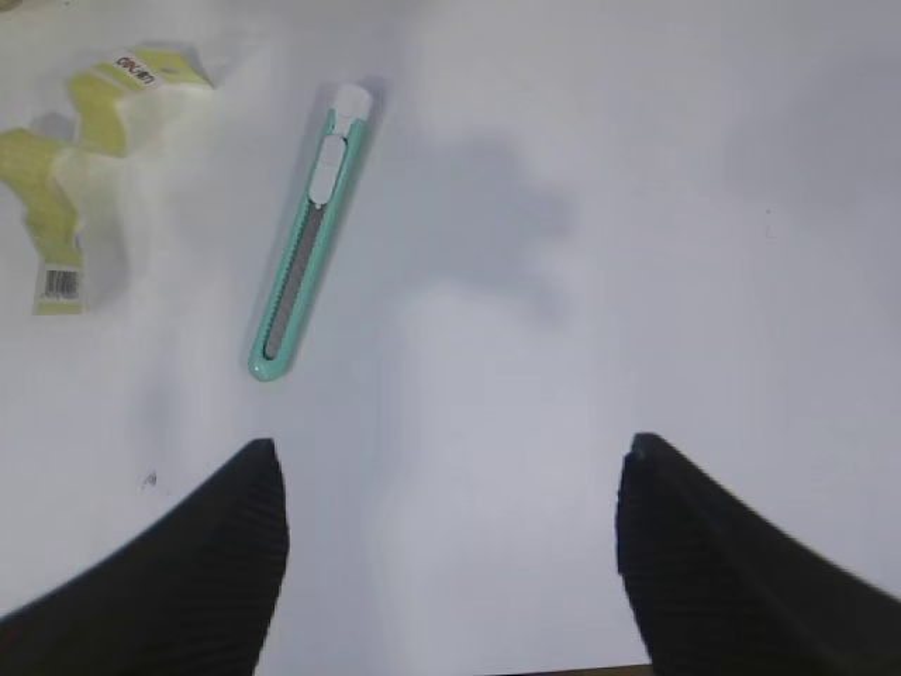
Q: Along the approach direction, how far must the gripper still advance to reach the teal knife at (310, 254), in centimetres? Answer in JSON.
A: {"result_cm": 17.0}
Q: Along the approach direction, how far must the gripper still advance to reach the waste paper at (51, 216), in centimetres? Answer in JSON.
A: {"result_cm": 17.2}
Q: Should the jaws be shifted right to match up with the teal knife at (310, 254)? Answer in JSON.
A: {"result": false}
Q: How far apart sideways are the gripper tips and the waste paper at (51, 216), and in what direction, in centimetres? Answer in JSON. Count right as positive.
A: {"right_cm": -15.4}
